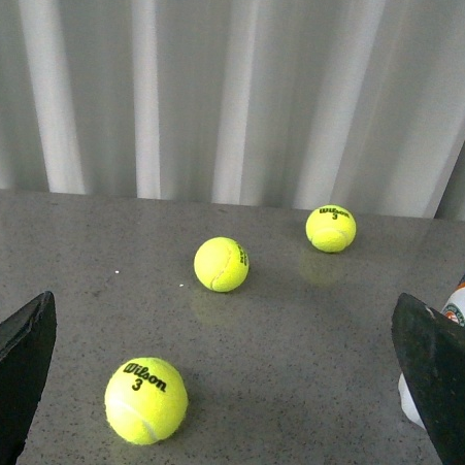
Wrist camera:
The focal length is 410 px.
How much is the width of the yellow tennis ball at pixel (145, 392)? Tell me briefly.
67 millimeters, roughly.

